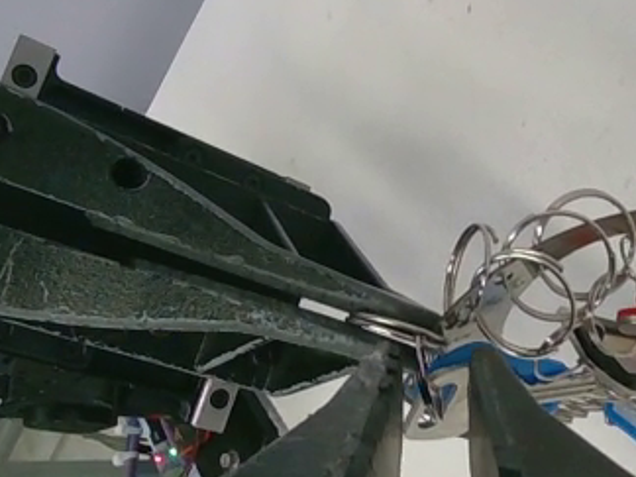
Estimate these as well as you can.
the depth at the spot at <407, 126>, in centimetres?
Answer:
46
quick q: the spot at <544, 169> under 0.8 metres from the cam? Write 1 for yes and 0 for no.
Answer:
1
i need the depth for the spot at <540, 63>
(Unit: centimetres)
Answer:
39
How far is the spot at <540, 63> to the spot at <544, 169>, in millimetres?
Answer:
60
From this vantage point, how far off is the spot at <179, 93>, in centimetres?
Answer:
69
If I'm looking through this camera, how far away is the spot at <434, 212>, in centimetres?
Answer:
43
